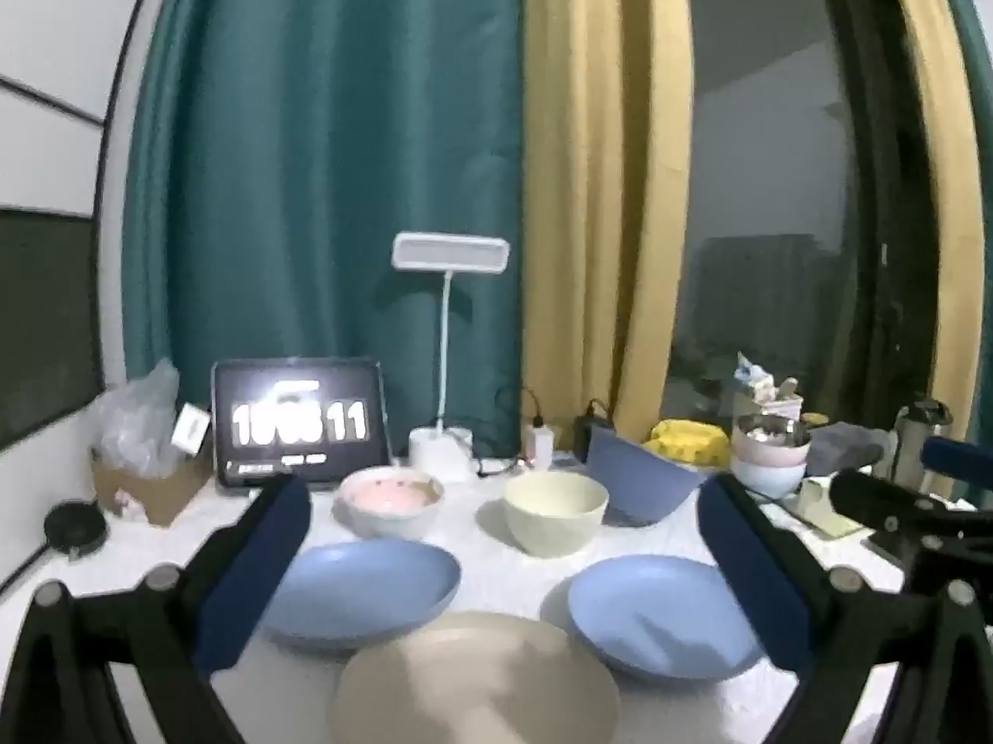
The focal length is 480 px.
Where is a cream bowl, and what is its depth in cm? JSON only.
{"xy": [561, 497], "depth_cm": 55.7}
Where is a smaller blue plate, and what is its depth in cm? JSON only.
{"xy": [663, 619], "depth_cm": 35.9}
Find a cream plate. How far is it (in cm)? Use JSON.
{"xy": [470, 692], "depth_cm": 27.6}
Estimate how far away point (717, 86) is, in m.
1.027
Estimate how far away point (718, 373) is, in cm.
106.9
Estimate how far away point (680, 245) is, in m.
0.699
